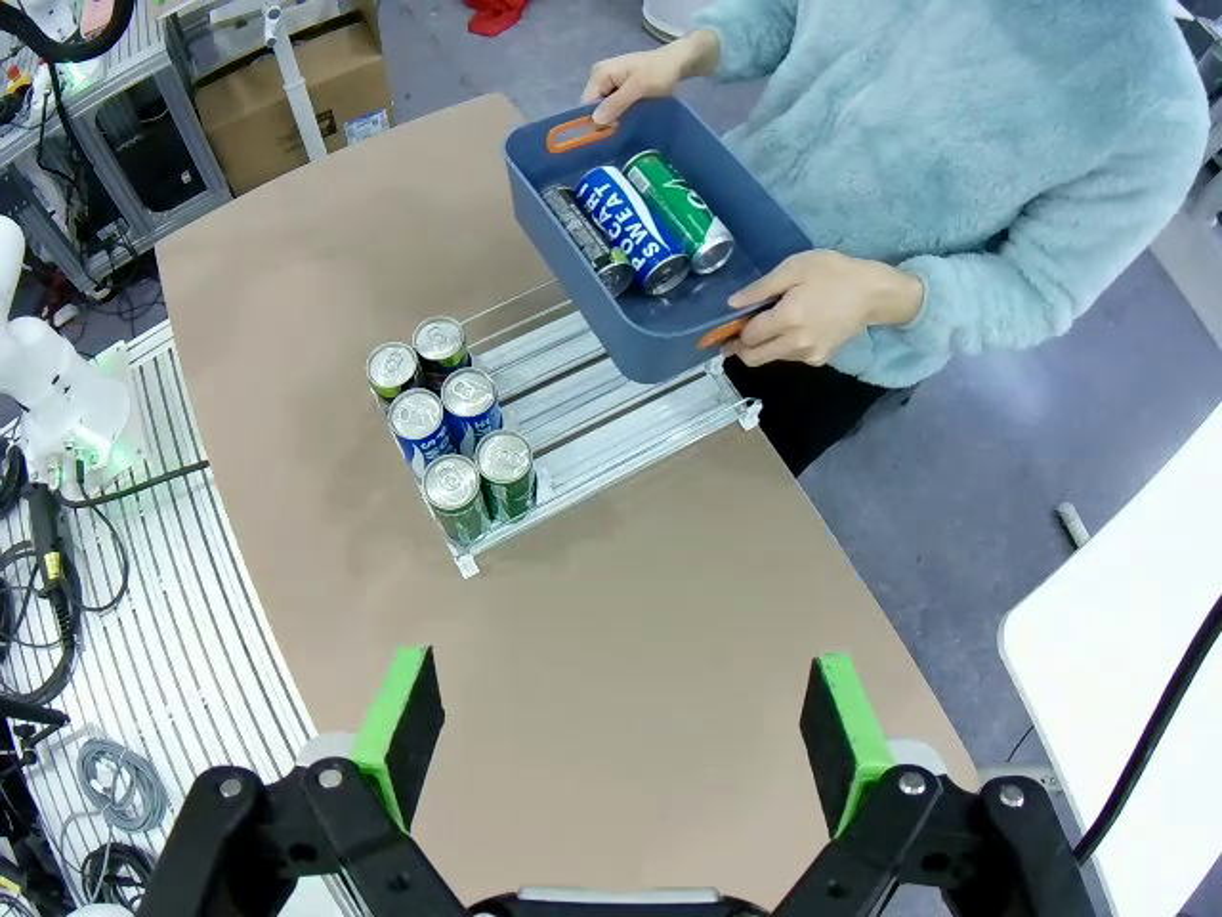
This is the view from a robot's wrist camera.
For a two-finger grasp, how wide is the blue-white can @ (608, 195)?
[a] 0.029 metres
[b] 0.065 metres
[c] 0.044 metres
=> [c]
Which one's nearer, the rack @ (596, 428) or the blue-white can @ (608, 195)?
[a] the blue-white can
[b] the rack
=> [a]
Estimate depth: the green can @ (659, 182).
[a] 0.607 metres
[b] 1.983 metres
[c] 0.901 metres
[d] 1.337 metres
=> [a]
